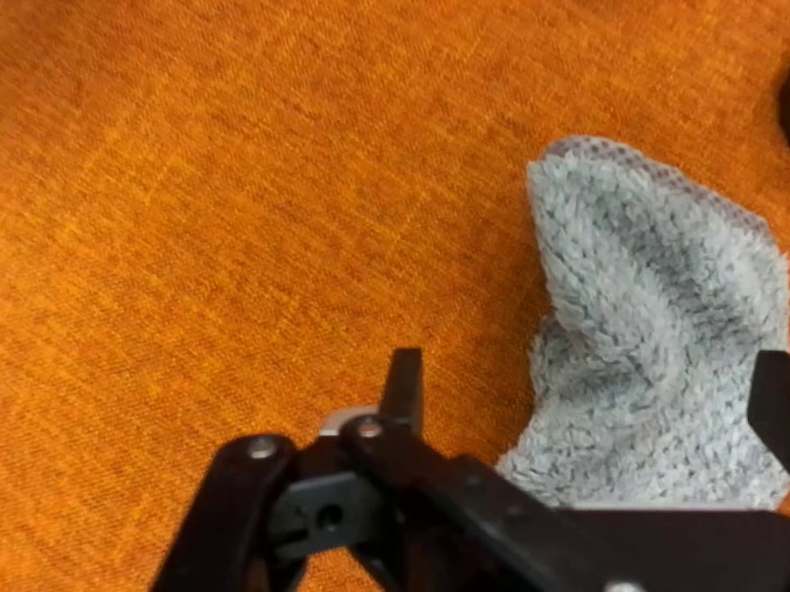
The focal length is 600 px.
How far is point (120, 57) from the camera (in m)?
0.242
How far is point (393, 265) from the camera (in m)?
0.236
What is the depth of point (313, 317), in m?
0.237
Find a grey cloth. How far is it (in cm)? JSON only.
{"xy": [663, 330], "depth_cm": 19.7}
